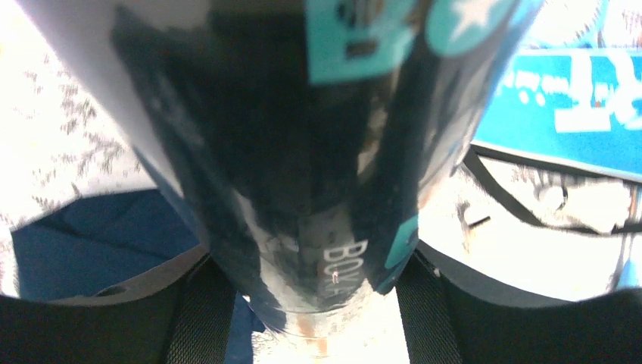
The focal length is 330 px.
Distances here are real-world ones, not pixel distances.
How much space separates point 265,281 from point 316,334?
0.046 m

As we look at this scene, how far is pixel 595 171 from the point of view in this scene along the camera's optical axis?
1.306ft

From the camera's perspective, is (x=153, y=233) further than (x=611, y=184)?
No

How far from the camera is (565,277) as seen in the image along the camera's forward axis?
0.419 metres

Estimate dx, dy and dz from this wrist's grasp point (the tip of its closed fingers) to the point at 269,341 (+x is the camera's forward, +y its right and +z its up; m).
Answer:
(0.194, -0.055, -0.146)

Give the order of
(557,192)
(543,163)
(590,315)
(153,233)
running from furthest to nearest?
(557,192) → (543,163) → (153,233) → (590,315)

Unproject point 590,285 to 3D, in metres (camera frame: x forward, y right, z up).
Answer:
(0.425, 0.354, -0.132)

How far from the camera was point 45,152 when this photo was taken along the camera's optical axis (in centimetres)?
31.8

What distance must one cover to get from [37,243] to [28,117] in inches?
5.01

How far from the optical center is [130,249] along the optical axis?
0.300 metres

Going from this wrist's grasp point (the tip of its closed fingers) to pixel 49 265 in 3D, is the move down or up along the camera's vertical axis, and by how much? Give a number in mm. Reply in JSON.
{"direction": "down", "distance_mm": 52}

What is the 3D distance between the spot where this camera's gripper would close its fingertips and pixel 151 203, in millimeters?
232

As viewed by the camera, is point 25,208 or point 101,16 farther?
point 25,208

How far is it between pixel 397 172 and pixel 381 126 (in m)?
0.011

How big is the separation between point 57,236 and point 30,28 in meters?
0.213

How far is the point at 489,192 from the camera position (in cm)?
40.4

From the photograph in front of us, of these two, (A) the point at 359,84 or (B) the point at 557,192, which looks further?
(B) the point at 557,192

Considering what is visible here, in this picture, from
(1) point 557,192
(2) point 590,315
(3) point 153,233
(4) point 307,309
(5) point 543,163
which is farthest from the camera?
(1) point 557,192

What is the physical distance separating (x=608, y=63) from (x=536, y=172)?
0.169 meters

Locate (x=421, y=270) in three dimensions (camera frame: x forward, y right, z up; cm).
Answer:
(9.3, 2.8, -2.4)

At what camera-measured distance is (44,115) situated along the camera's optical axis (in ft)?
1.049

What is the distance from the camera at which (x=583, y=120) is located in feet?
1.351

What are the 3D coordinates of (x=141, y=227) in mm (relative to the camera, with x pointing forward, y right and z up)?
(306, -172, -40)

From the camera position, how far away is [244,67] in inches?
1.65

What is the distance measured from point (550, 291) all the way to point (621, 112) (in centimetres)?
25.2

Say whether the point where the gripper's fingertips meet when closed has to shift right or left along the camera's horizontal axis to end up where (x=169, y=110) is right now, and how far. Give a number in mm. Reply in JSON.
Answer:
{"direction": "left", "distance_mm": 20}

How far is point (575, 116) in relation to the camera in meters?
0.410
